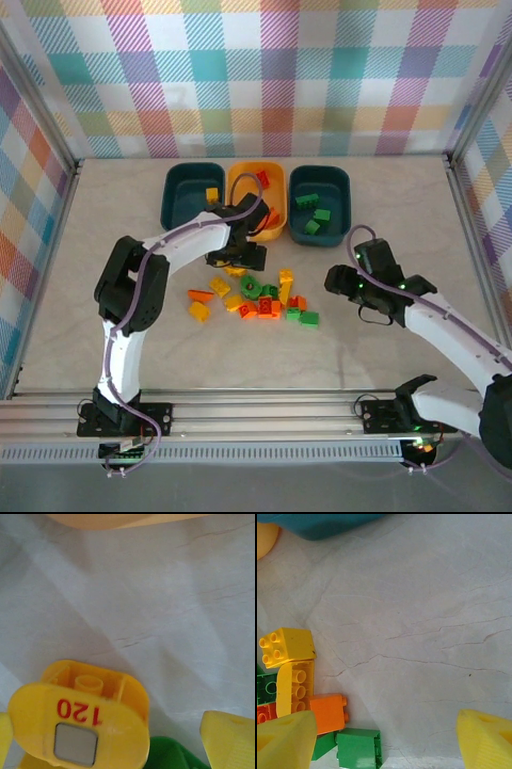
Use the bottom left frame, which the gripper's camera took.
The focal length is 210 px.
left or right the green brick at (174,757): Right.
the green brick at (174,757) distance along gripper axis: 9 millimetres.
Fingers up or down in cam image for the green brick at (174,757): Down.
